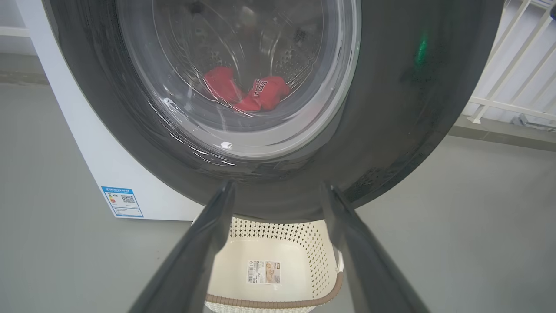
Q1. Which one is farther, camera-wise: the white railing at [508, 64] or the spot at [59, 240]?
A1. the white railing at [508, 64]

